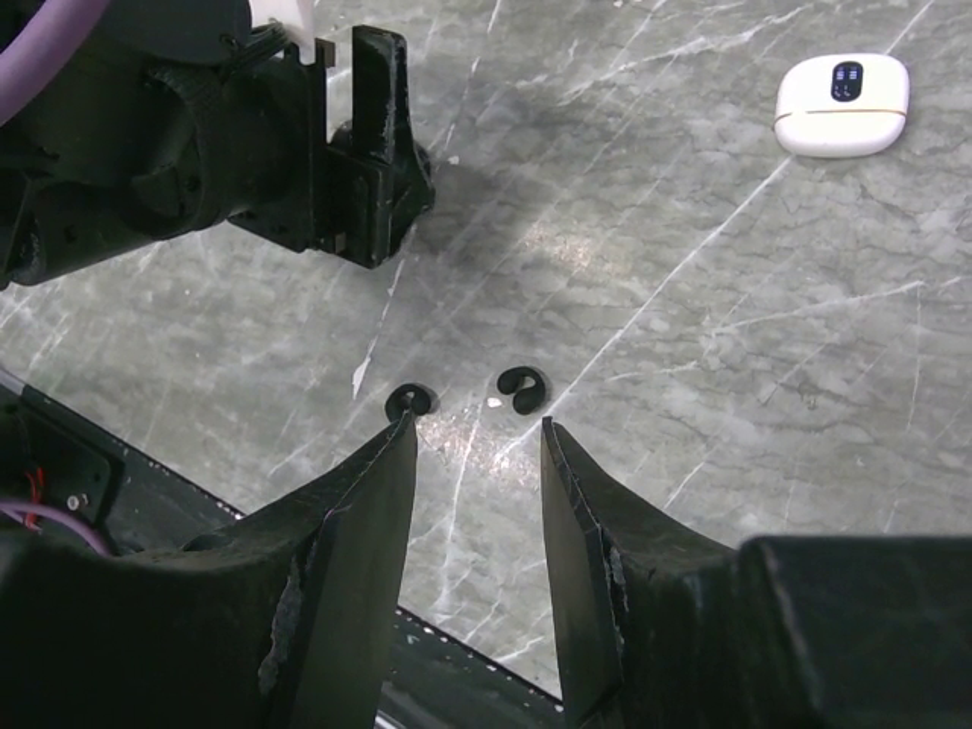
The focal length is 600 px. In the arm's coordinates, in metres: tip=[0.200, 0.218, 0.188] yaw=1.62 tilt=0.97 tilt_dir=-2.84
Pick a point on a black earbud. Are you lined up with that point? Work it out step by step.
Black earbud: at (524, 380)
Going straight down, the gripper lands at: (605, 412)
Error right in the picture ≈ -0.043 m
Error up in the picture ≈ 0.017 m
Picture right, in the arm's axes = (cos(yaw), sin(yaw)) = (cos(1.62), sin(1.62)) = (-0.049, 0.999)
Picture up, in the arm's axes = (-sin(yaw), cos(yaw)) = (-0.999, -0.049)
Move = error right * picture right + error up * picture up = -0.043 * (-0.049, 0.999) + 0.017 * (-0.999, -0.049) = (-0.015, -0.044) m
New position = tip + move = (0.200, 0.218) + (-0.015, -0.044) = (0.185, 0.174) m
Length of the move = sqrt((-0.015)^2 + (-0.044)^2) = 0.046 m
Lined up (within 0.02 m)? 0.046 >= 0.02, so no
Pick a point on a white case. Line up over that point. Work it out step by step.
White case: at (814, 125)
Going straight down, the gripper lands at: (605, 412)
Error right in the picture ≈ 0.101 m
Error up in the picture ≈ 0.132 m
Picture right, in the arm's axes = (cos(yaw), sin(yaw)) = (cos(1.62), sin(1.62)) = (-0.049, 0.999)
Picture up, in the arm's axes = (-sin(yaw), cos(yaw)) = (-0.999, -0.049)
Move = error right * picture right + error up * picture up = 0.101 * (-0.049, 0.999) + 0.132 * (-0.999, -0.049) = (-0.137, 0.094) m
New position = tip + move = (0.200, 0.218) + (-0.137, 0.094) = (0.063, 0.312) m
Length of the move = sqrt((-0.137)^2 + 0.094^2) = 0.166 m
Lined up before moving (within 0.02 m)? 0.166 >= 0.02, so no
